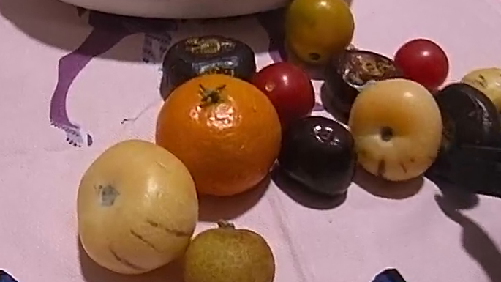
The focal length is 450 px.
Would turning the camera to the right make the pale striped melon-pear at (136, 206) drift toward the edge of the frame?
yes
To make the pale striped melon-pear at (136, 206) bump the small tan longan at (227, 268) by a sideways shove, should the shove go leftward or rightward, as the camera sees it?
rightward
